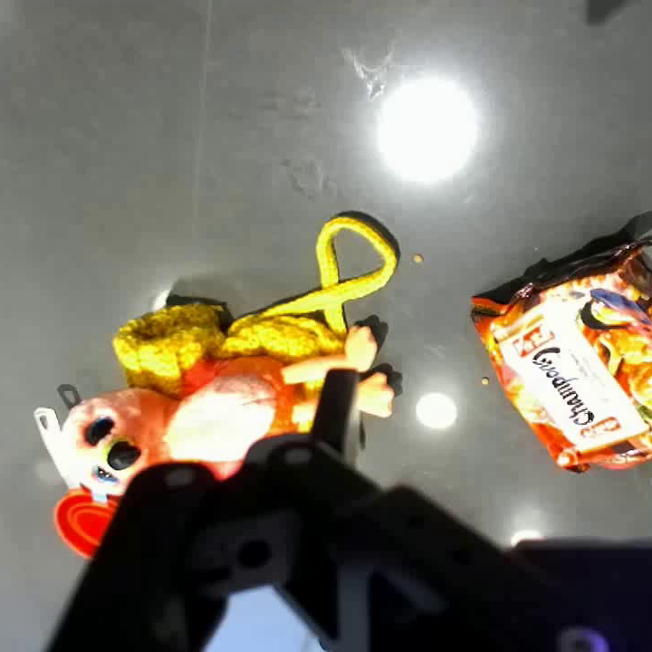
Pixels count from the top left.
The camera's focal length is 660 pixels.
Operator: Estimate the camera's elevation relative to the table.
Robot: 45.1 centimeters.
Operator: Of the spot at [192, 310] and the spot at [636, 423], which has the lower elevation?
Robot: The spot at [192, 310].
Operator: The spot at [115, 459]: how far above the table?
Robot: 13.6 centimeters.
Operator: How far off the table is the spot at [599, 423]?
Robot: 3.6 centimeters.
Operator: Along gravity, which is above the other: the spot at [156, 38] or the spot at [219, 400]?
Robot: The spot at [219, 400].
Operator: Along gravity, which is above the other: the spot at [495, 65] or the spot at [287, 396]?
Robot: The spot at [287, 396].
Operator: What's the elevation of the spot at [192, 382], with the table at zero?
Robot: 6.8 centimeters.
